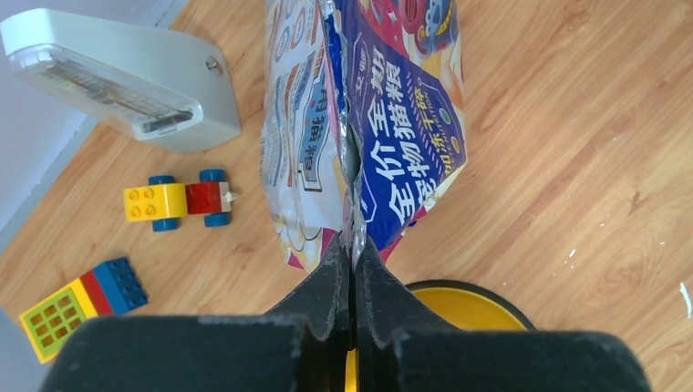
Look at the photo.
**distance from camera to the surface at <430, 273>?**
16 inches

**What's the distance to the surface at <615, 250> from the camera position?**
14 inches

**Looking at this photo, is the surface at <205, 134> or the surface at <68, 203> farther from where the picture was taken?**
the surface at <68, 203>

